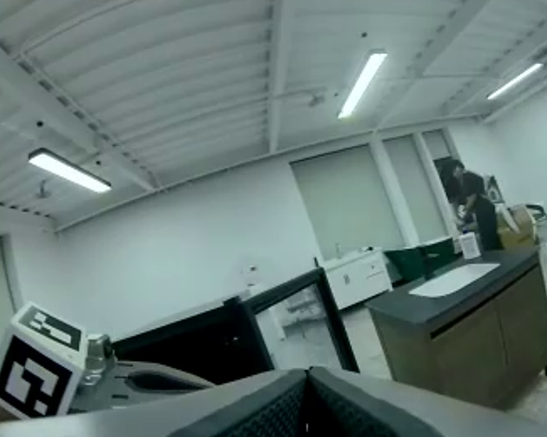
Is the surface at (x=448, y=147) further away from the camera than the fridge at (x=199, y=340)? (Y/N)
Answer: Y
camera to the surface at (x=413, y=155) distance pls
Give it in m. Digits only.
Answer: 4.4
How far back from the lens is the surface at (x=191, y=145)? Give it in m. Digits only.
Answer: 3.5
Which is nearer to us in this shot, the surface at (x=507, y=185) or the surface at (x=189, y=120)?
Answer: surface at (x=189, y=120)
